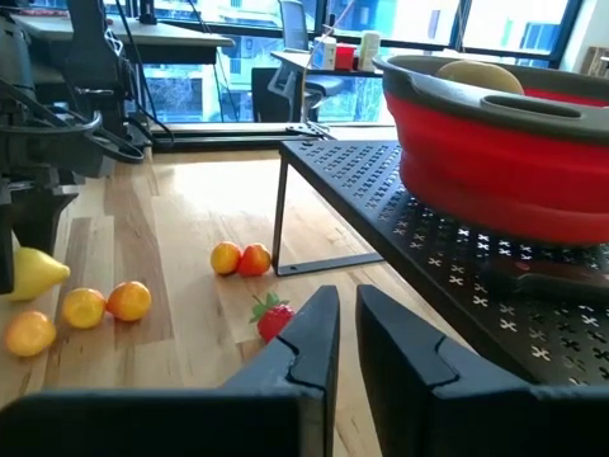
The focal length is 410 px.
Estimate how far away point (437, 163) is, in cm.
22.2
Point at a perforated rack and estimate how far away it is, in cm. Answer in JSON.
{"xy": [566, 343], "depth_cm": 15.5}
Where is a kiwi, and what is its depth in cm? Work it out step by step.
Pixel: (467, 71)
Edge pixels: (440, 67), (519, 82)
Size in the image = √((519 - 440)² + (82 - 67)²) = 80 px
Physical size ≈ 5.0 cm
Distance = focal length × physical size / size in the image = 410 × 5.0 / 80 = 25.6 cm
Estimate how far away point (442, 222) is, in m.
0.239
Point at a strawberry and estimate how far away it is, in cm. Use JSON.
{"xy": [273, 312], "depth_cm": 32.2}
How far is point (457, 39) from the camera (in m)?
3.900
